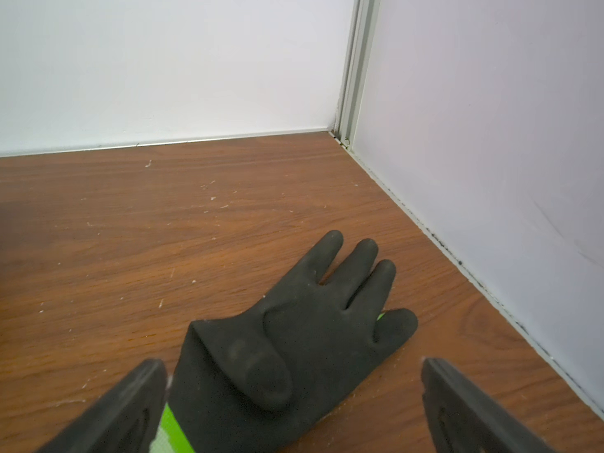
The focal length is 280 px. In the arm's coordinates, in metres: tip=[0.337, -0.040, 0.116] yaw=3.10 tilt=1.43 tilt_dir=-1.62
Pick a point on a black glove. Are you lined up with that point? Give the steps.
Black glove: pixel (271, 364)
Spot straight below the gripper: below the image
Offset right in the image ~ -0.011 m
Offset up in the image ~ 0.045 m
Image right, in the arm's axes = (cos(yaw), sin(yaw)) = (cos(3.10), sin(3.10)) = (-0.999, 0.042)
Image up, in the arm's axes = (-sin(yaw), cos(yaw)) = (-0.042, -0.999)
Move = offset right * image right + offset up * image up = -0.011 * (-0.999, 0.042) + 0.045 * (-0.042, -0.999) = (0.009, -0.045) m
Target = tip + move = (0.337, -0.040) + (0.009, -0.045) = (0.346, -0.085) m
Distance to move = sqrt(0.009**2 + (-0.045)**2) = 0.046 m
Lined up (within 0.02 m)? 0.046 >= 0.02, so no
